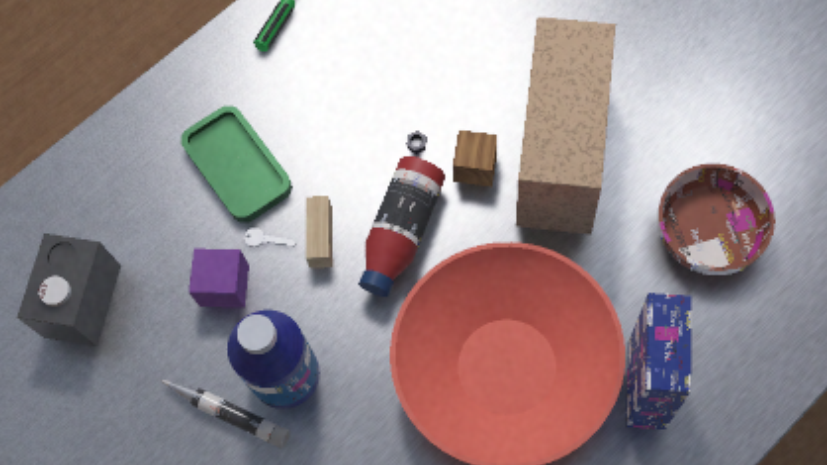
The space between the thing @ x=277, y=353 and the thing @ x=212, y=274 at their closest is 4 centimeters.
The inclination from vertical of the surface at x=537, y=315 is 52°.
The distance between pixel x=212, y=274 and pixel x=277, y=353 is 14 centimeters.
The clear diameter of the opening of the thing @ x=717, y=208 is 10 centimeters.
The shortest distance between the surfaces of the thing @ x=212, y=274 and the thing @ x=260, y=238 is 2 centimeters.
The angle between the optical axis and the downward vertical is 22°.
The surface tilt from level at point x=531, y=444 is 44°.
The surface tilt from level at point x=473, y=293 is 42°.
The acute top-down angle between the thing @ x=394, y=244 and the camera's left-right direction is 69°.
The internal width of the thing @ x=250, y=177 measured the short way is 5 centimeters.
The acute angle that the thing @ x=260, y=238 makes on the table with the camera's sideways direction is 2°.
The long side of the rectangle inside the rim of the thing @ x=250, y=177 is 10 centimeters.
